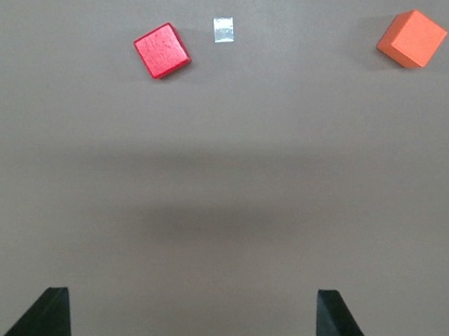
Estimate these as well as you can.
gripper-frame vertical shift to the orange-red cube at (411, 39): Go 15 centimetres up.
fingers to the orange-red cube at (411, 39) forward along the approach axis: 34 centimetres.
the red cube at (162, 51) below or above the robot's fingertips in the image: Above.
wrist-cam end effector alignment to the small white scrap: Right by 1 centimetre; up by 17 centimetres.
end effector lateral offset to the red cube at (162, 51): Left by 6 centimetres.
